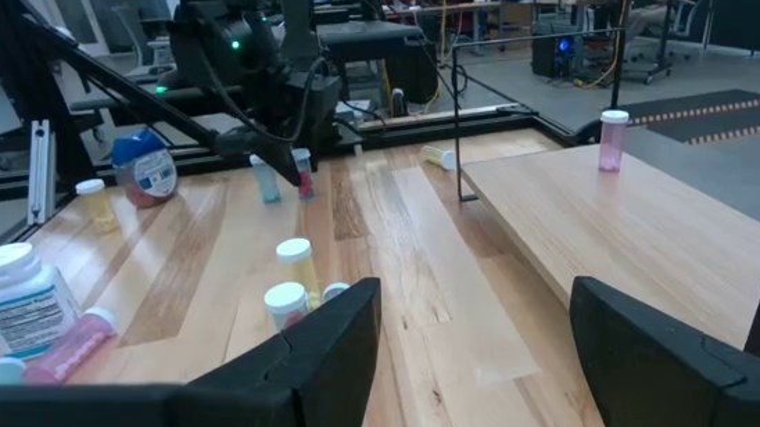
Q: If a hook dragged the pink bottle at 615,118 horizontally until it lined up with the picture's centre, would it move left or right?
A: left
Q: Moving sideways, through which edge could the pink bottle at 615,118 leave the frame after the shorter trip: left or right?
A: right
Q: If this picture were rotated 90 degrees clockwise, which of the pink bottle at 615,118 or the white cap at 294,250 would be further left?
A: the white cap
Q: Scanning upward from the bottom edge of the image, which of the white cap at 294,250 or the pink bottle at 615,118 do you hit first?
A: the white cap
